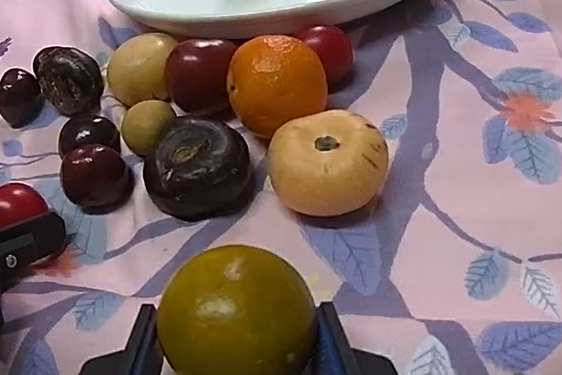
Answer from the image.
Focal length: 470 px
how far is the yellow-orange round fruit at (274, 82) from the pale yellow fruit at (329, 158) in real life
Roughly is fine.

0.04 metres

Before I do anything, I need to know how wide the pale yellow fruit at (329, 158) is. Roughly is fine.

0.04 metres

